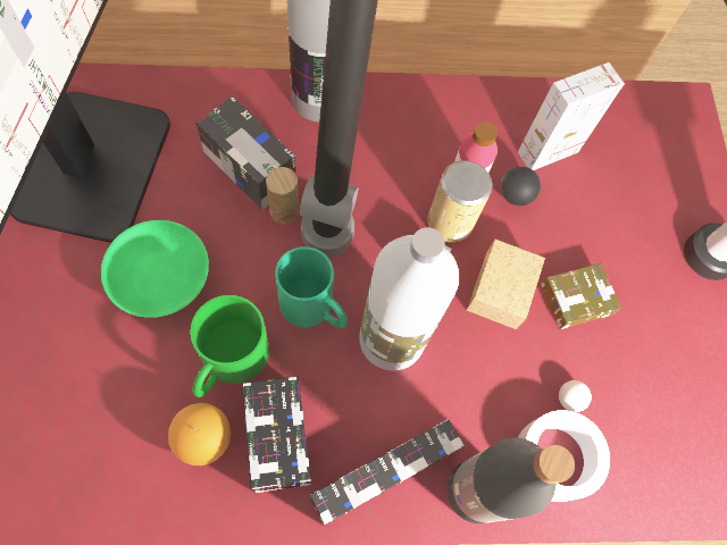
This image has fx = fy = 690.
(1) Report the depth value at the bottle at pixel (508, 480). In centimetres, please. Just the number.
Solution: 64.1
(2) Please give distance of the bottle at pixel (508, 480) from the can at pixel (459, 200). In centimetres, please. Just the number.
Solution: 36.3
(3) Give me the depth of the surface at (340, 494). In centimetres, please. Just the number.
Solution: 79.2
